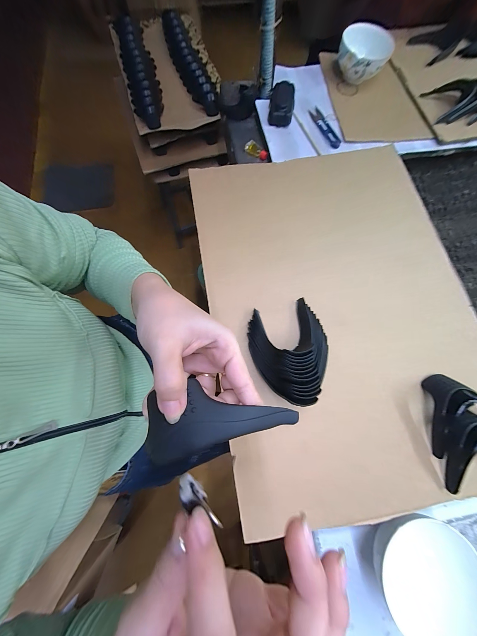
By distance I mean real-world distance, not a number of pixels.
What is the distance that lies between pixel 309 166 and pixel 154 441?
19.22 inches

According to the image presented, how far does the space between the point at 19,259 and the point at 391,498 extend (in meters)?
0.45

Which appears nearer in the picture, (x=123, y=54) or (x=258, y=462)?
(x=258, y=462)

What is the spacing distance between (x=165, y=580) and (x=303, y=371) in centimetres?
19.2

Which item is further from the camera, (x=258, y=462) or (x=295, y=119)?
(x=295, y=119)

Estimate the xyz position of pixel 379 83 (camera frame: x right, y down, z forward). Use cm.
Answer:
(32.7, -54.6, 49.2)

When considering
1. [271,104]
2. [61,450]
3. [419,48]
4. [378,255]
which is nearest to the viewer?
[61,450]

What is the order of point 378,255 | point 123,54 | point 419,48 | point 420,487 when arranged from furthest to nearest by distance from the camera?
1. point 123,54
2. point 419,48
3. point 378,255
4. point 420,487

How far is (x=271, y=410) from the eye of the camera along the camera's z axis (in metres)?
0.17

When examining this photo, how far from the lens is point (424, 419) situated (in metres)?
0.28

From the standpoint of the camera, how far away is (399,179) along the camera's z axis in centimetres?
38.5

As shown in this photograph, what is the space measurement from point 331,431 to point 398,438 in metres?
0.09

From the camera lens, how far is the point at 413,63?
50.3 centimetres

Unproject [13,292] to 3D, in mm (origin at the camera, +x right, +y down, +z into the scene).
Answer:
(-165, -19, 155)

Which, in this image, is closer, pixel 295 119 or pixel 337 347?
pixel 337 347

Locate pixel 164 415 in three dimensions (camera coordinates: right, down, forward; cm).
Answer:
(-5.1, 6.7, 14.6)

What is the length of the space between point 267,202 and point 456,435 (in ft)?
1.40

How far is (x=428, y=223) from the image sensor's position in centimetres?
35.9

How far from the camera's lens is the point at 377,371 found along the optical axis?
299 millimetres

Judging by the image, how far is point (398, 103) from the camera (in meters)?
0.49

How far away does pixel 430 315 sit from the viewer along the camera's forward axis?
12.51 inches

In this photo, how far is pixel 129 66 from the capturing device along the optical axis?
2.284ft

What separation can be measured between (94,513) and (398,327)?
645mm
